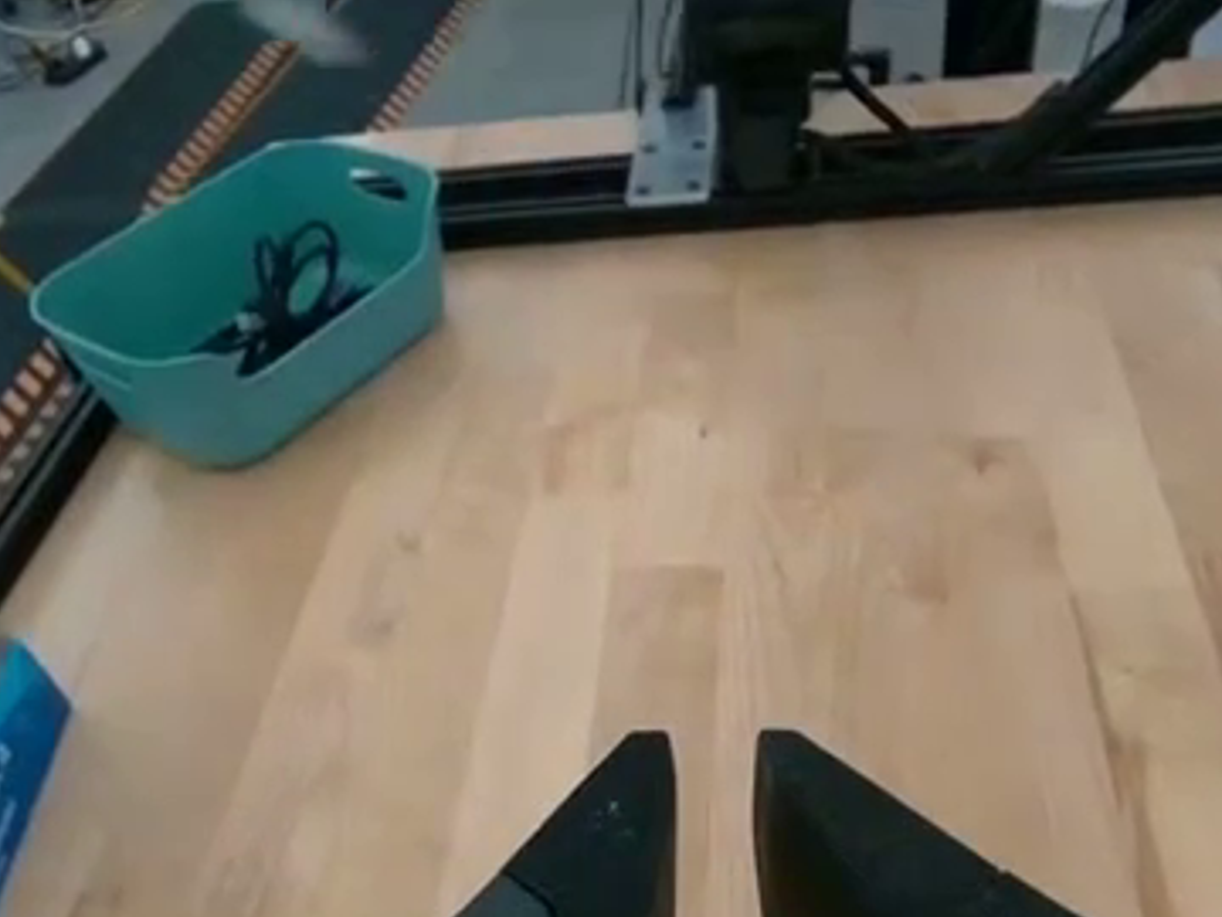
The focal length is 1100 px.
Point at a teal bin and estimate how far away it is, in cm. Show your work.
Pixel: (164, 280)
Opposite edges: (108, 403), (423, 167)
Apparent size = sqrt((423 - 108)^2 + (403 - 167)^2) = 394 px
Actual size: about 21.7 cm
Distance = focal length * actual size / apparent size = 1100 * 21.7 / 394 = 60.6 cm
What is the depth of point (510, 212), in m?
0.683
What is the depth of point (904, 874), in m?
0.074
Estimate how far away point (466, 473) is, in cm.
54.5
